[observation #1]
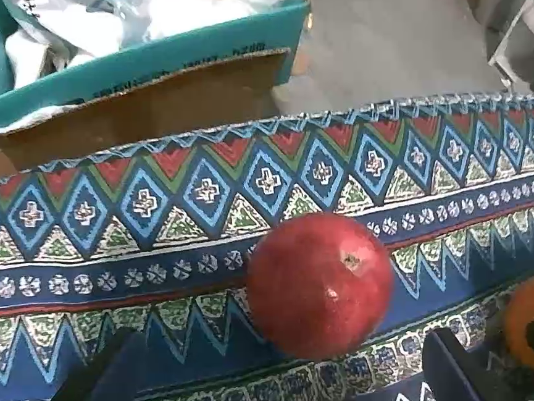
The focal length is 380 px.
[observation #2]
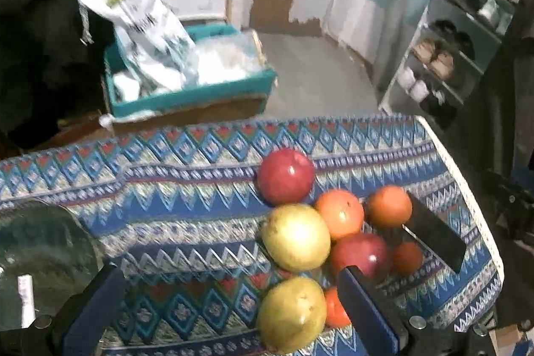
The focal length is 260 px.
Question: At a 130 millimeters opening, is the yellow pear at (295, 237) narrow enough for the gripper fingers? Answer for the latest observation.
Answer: yes

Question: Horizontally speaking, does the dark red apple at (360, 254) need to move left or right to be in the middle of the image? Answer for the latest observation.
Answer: left

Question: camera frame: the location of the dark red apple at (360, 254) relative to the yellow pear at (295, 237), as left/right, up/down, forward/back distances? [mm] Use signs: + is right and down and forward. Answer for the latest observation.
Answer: 71, 21, -5

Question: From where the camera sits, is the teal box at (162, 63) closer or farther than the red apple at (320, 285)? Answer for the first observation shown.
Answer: farther

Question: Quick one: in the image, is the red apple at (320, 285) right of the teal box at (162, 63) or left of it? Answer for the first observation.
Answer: right

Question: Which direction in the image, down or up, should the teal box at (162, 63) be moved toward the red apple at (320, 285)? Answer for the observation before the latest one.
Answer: down

